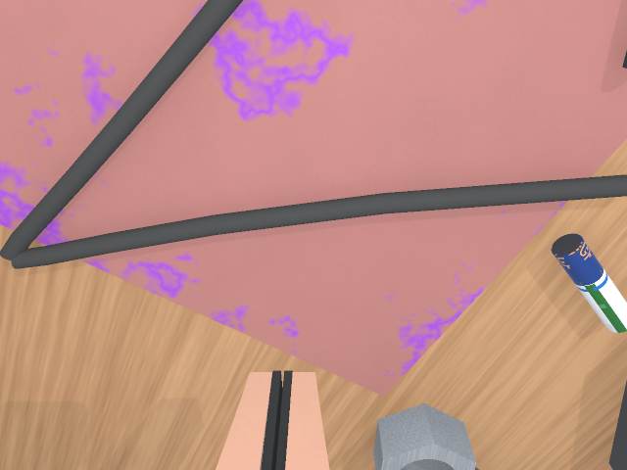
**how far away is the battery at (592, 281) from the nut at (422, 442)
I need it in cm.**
9.0 centimetres

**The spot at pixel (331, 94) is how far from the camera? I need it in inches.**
5.6 inches

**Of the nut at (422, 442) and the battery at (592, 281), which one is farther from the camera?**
The nut

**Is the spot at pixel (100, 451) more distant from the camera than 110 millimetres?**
Yes

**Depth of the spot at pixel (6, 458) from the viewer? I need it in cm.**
22.8 centimetres

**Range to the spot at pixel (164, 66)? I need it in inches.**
5.2 inches

